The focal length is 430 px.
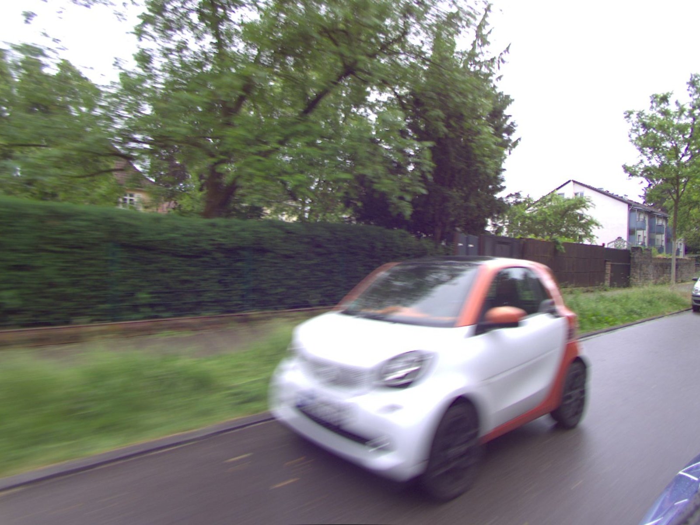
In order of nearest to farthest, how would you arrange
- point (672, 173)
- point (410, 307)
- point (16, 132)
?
point (410, 307) → point (16, 132) → point (672, 173)

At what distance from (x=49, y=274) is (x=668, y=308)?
51.3 feet

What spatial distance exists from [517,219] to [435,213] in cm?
1426

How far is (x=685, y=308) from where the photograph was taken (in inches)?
556

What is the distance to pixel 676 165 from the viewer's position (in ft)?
54.1

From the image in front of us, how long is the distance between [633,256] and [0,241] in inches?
1099

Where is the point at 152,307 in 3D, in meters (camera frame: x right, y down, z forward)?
(-3.59, 0.78, 7.83)

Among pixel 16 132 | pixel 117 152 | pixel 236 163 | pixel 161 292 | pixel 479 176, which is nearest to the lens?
pixel 161 292

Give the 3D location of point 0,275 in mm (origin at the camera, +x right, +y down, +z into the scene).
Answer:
(-5110, 187, 6268)

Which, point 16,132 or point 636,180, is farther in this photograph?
point 636,180

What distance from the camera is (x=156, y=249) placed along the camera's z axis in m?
7.73

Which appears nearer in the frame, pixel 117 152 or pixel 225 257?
pixel 225 257

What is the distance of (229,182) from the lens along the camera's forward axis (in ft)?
33.2

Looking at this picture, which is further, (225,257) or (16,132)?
(16,132)

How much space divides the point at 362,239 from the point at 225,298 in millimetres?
3777

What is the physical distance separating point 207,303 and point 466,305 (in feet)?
18.4

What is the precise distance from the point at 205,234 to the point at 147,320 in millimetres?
1814

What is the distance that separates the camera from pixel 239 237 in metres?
8.71

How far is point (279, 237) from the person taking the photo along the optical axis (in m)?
9.38

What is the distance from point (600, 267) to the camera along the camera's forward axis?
802 inches

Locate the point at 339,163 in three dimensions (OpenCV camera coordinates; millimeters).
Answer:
(-253, -2280, 10410)

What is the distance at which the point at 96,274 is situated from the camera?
713 centimetres

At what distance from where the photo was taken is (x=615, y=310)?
37.1 ft
